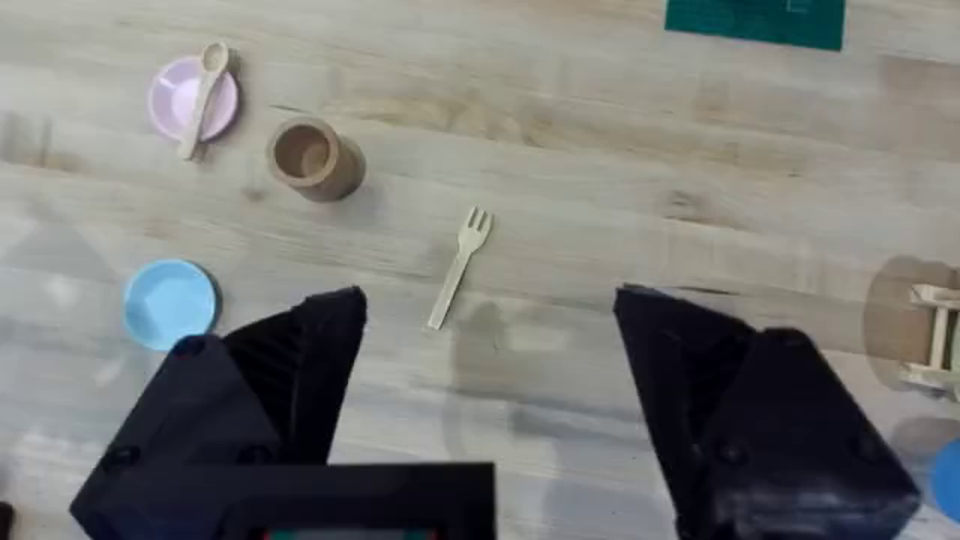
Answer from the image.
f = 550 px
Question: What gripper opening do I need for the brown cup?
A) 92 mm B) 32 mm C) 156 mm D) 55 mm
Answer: D

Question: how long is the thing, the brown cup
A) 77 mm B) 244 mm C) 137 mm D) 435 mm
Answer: A

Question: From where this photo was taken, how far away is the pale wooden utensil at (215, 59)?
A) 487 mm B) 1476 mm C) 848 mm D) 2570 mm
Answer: A

